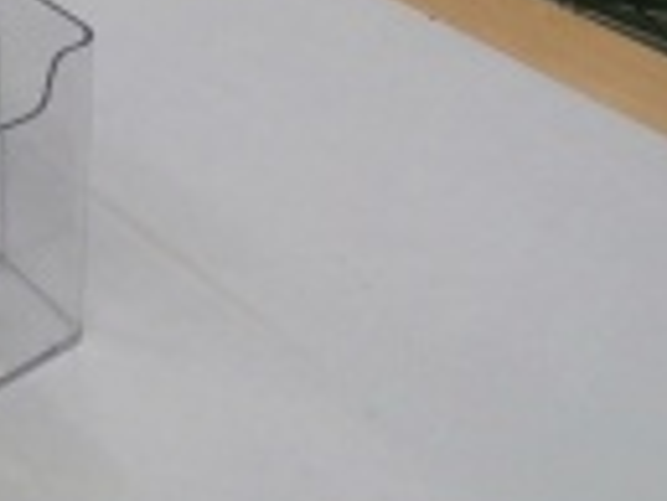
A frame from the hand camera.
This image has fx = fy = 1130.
Guess how far point (633, 296) is from the lens. ~37.8 centimeters.
Tell me the distance from the camera to point (219, 271). ~35.8 centimeters.
Quick check: how far is point (633, 296) from point (462, 54)? ~15.0 centimeters.
Point (395, 173): less than 64 centimeters from camera? Reply YES or NO. YES.
